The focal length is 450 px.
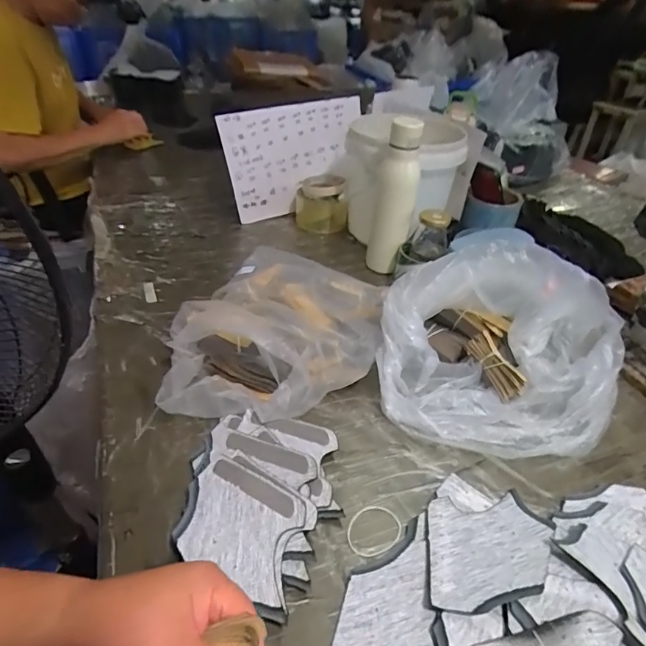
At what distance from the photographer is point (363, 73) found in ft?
7.162

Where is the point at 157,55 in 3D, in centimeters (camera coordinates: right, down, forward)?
(-51.8, -83.7, 143.3)

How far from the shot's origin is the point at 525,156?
3.500 ft

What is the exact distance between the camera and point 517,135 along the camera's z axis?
1.070 metres

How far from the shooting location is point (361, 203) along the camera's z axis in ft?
2.626

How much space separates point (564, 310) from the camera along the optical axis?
535 millimetres

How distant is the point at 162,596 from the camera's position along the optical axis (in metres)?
0.271

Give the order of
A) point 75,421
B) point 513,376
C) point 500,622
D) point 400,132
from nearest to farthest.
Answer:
point 500,622, point 513,376, point 400,132, point 75,421

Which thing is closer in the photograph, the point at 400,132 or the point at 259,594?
the point at 259,594

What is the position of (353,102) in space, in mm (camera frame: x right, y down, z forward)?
(62, -453, 934)

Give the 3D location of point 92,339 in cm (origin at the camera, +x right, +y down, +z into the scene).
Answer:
(-33.8, 2.4, 66.1)

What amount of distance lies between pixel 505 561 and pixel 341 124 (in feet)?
2.787

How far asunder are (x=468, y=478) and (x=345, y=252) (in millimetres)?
480

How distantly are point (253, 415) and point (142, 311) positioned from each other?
0.901 feet

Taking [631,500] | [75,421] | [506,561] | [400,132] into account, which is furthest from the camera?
[75,421]

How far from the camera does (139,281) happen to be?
70.0cm

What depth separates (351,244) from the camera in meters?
0.856

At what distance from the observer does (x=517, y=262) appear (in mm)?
518

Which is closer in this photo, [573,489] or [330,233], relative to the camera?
[573,489]

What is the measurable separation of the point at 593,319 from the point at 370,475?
1.053 ft

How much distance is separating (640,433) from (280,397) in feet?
1.387

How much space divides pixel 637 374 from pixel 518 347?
169 mm

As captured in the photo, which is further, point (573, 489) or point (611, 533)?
point (573, 489)
